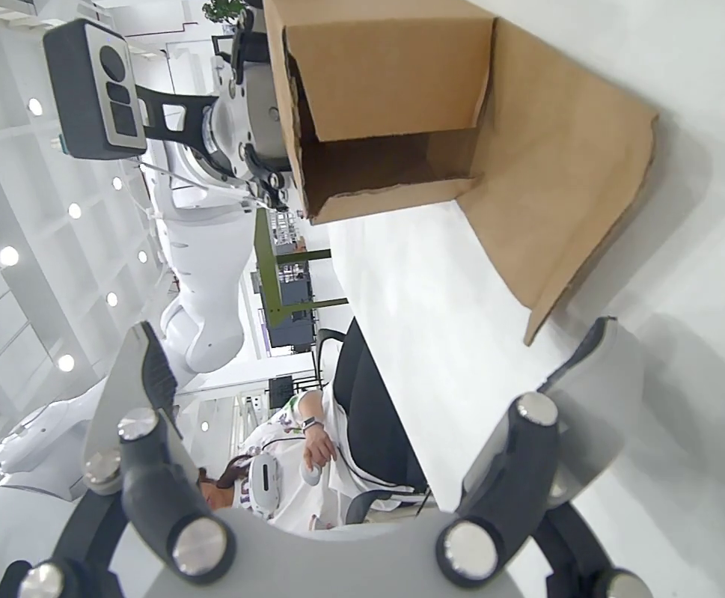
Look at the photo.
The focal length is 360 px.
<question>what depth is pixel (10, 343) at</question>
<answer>395.3 cm</answer>
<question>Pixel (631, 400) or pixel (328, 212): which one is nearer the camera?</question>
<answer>pixel (631, 400)</answer>
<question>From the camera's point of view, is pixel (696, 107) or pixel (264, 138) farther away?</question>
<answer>pixel (264, 138)</answer>
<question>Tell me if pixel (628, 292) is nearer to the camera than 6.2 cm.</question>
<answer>no</answer>
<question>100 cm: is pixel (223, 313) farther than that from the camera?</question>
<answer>no</answer>
